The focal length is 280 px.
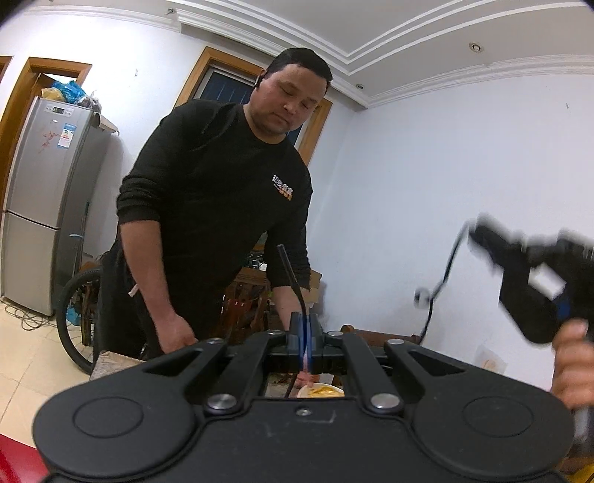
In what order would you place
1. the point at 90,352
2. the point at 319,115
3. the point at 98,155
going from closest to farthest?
the point at 90,352 → the point at 98,155 → the point at 319,115

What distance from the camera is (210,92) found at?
6.591ft

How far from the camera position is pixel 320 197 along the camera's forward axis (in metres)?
2.450

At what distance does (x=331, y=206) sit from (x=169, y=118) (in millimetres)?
1884

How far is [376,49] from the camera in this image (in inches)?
58.16

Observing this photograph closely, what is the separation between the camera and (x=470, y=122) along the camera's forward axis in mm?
1232

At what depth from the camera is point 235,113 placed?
0.561 metres

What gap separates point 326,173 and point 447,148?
1.248 metres

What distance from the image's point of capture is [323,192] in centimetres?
245.3

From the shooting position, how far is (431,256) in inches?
52.10

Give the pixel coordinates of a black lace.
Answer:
[291,276]

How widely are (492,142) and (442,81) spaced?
67.3 cm

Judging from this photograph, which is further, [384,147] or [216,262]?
[384,147]

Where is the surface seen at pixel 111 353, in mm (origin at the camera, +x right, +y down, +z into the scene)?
(-488, 251, 543)

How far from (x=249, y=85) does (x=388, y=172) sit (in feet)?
4.774

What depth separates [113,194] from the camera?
176.8cm

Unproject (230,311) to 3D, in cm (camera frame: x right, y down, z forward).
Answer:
(-43.9, 34.3, 159.5)

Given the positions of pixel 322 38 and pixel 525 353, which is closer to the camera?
pixel 525 353
